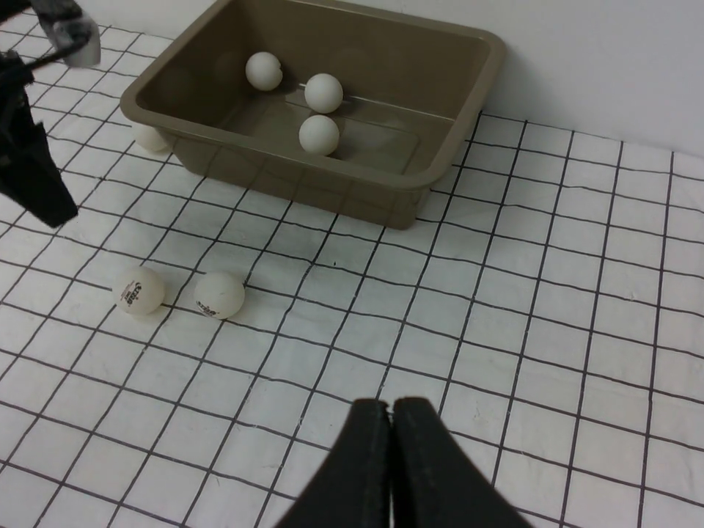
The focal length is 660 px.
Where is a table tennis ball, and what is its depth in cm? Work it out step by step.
Pixel: (218, 290)
Endpoints: (194, 295), (244, 295)
Span in the image = 244 - 194 = 50 px
Physical span ≈ 3.9 cm
Depth = focal length · physical span / span in the image = 660 · 3.9 / 50 = 51.5 cm
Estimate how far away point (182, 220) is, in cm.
62.3
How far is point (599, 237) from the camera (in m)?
0.589
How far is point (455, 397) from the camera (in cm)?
49.6
